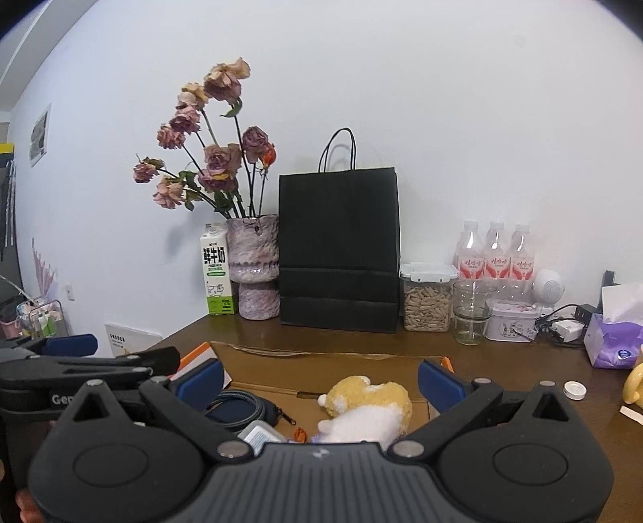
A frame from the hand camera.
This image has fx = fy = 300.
### Estimate the true distance between the point at 576,278 and the point at 223,451.
(a) 141.6 centimeters (b) 82.0 centimeters
b

### Work out how far the point at 539,257 is from the camera's viewpoint.
(a) 57.0 centimeters (b) 28.2 centimeters
a

### Which is farther away in this picture, the point at 275,504 or the point at 509,121?
(a) the point at 275,504 (b) the point at 509,121
b

### How far does the camera sit from the point at 562,238?
(a) 53.8 centimeters (b) 75.5 centimeters
a

### Which is nearer in depth, the point at 280,221 or the point at 223,451?
(a) the point at 280,221 (b) the point at 223,451
b

### What's the distance to the point at 576,278 from the camera position?
(a) 54.5 centimeters (b) 90.8 centimeters
a

### Between the point at 562,238 and the point at 509,121, what's the distance?
(a) 30.4 centimeters (b) 96.6 centimeters (c) 17.1 centimeters (d) 54.2 centimeters
a

### Work out how far the point at 280,221 is from the point at 275,504.
(a) 41.2 centimeters (b) 96.7 centimeters (c) 63.1 centimeters
c

